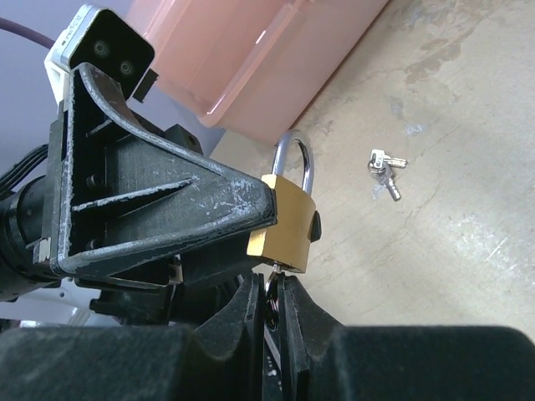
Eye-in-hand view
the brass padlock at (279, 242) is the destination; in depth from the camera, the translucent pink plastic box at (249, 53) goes closer
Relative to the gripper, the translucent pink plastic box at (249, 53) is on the left.
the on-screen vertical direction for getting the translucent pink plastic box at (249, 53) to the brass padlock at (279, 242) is down
